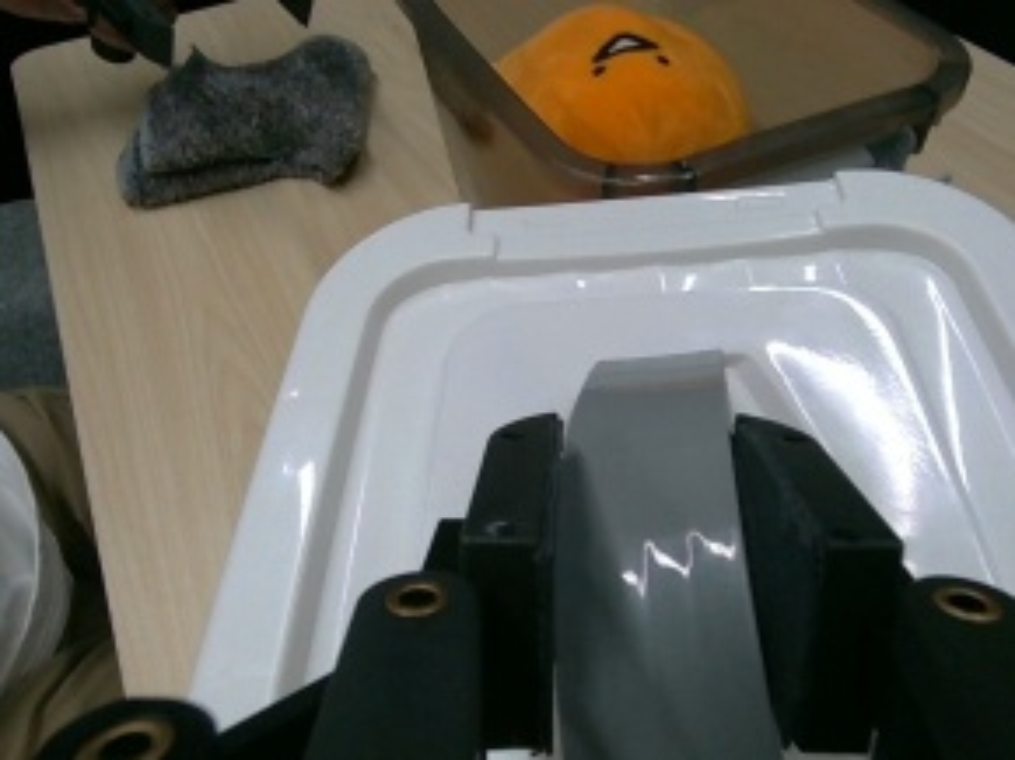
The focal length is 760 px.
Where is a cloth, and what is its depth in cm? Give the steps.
Position in the image: (253, 124)
Edges: (135, 132), (368, 106)
Size in pixels = √((368 − 135)² + (132 − 106)²) = 234 px
Physical size ≈ 13.3 cm
Depth = focal length × physical size ÷ size in pixels = 760 × 13.3 ÷ 234 = 43.2 cm
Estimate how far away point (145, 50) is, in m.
0.371
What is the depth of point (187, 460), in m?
0.325
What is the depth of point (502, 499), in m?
0.080
